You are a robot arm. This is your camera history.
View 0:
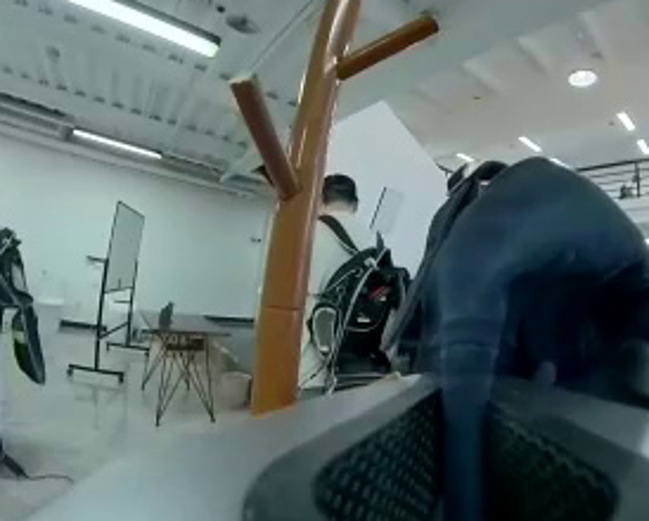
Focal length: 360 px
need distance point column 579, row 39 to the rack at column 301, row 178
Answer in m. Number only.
7.63
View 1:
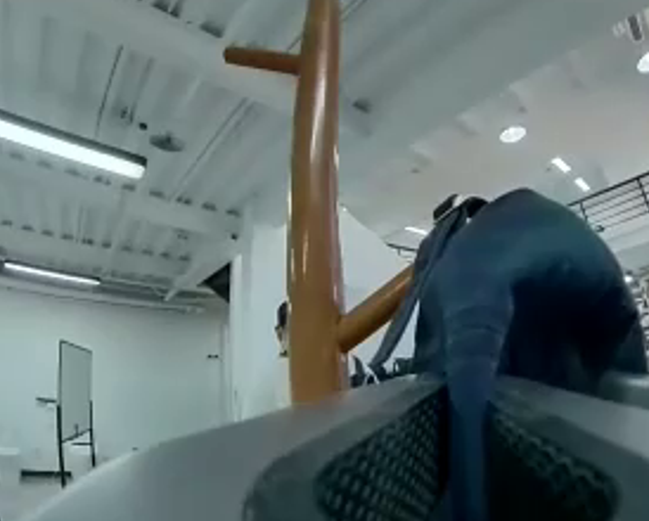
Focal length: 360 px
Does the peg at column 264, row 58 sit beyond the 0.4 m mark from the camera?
no
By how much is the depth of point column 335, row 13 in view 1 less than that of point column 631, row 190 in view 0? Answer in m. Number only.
5.29
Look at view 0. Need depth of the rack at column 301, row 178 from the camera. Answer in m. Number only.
0.26
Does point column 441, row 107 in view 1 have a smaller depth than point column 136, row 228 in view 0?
yes
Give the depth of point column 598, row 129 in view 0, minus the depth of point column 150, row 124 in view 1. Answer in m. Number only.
3.45
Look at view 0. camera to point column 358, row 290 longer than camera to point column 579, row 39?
no
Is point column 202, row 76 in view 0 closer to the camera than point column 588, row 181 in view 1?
yes
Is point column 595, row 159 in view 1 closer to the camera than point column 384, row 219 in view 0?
no
